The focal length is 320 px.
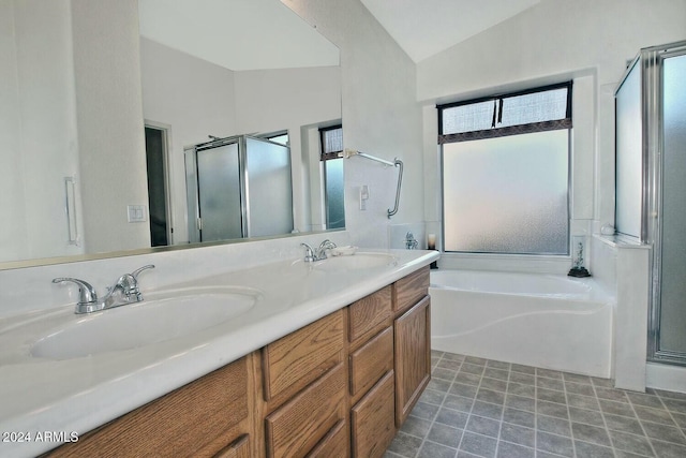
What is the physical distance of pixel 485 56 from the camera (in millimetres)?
3004

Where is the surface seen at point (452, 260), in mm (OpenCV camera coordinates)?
(1179, 334, 3457)

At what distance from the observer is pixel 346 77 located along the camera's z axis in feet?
6.89

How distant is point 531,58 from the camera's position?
9.26ft

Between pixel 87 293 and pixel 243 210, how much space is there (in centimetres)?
69

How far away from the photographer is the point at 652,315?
191 cm

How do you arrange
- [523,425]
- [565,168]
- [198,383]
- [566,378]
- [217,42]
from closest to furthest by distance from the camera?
[198,383] → [217,42] → [523,425] → [566,378] → [565,168]

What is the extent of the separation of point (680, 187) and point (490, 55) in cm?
186

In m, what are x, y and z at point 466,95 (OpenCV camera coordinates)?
(1.22, -1.31, 3.18)

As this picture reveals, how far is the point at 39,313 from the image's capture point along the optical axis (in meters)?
0.74

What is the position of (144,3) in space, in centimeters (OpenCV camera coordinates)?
(-63, -72, 103)

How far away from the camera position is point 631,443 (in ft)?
4.75

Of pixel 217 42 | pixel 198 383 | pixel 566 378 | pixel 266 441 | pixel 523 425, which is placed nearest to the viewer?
pixel 198 383

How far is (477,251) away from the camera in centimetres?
336

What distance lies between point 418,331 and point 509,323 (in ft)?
3.63

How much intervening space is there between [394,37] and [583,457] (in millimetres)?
3018

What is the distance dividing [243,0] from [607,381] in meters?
2.91

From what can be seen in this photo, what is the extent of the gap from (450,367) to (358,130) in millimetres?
1770

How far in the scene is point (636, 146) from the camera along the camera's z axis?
2.12 metres

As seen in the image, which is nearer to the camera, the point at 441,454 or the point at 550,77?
the point at 441,454

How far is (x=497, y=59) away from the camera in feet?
9.68

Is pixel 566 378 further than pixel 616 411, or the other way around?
pixel 566 378

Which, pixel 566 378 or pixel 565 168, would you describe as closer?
pixel 566 378
